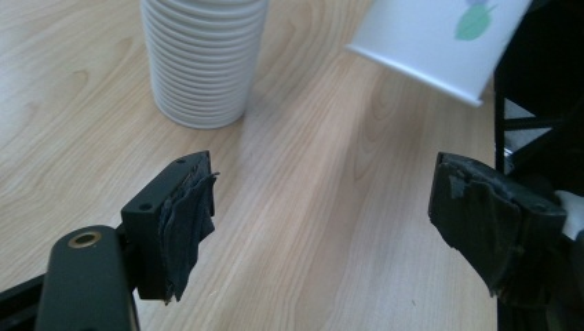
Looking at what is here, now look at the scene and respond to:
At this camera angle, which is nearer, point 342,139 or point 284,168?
point 284,168

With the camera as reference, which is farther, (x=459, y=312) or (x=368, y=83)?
(x=368, y=83)

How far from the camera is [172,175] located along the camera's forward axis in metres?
0.078

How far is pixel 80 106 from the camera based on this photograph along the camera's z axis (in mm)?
207

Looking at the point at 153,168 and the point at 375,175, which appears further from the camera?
the point at 375,175

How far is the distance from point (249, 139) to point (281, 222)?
0.229 feet

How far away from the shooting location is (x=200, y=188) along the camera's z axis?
8.3 centimetres

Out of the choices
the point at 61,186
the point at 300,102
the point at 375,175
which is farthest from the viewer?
the point at 300,102

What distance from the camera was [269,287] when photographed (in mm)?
179

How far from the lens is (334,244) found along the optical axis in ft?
0.671

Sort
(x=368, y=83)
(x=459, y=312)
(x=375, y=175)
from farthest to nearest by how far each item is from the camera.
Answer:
(x=368, y=83), (x=375, y=175), (x=459, y=312)

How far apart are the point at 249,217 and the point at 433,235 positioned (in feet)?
0.468

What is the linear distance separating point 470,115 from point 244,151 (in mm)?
258

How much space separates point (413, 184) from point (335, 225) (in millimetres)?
87

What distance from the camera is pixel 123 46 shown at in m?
0.246

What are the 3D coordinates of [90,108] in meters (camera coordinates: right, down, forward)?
(-0.142, -0.040, 0.209)

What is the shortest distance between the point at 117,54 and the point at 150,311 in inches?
7.77

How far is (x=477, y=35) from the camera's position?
112 millimetres

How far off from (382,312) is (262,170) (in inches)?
4.86

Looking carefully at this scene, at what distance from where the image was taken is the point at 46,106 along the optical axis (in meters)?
0.200

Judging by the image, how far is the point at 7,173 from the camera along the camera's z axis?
17.3cm

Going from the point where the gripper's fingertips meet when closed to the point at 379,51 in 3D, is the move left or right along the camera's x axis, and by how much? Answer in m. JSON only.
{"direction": "right", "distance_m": 0.026}

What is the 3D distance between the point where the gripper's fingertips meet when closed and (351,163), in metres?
0.141

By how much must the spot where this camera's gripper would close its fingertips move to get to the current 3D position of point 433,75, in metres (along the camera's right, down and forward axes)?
(0.046, -0.037, 0.006)

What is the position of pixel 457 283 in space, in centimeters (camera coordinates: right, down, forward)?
(12.0, 8.5, 21.5)

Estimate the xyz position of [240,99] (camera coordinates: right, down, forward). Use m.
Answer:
(-0.037, -0.047, 0.216)

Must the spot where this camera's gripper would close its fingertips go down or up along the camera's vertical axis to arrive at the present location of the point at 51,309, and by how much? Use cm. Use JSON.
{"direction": "down", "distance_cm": 2.1}
